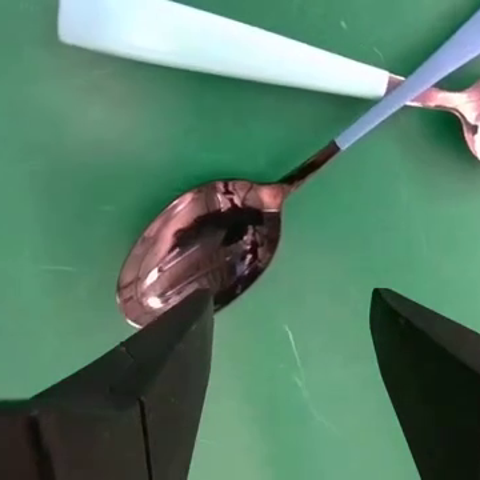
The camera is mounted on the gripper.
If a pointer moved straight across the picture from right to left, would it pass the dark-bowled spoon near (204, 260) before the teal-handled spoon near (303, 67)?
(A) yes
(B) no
B
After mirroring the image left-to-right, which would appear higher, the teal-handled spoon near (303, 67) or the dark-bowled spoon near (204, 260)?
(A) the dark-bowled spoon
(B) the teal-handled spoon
B
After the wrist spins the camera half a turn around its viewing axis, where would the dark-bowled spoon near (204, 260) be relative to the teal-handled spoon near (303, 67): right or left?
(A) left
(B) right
B
